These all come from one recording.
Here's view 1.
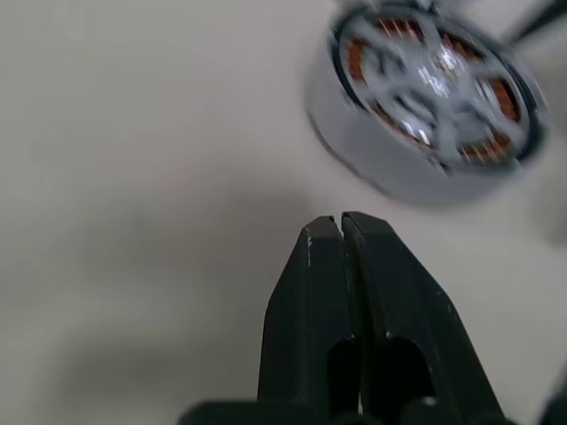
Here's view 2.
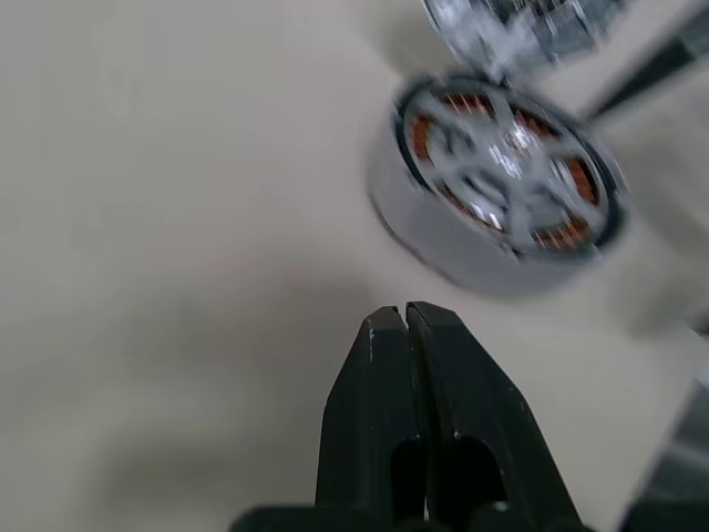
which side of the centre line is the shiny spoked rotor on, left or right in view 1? right
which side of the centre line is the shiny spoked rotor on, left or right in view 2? right
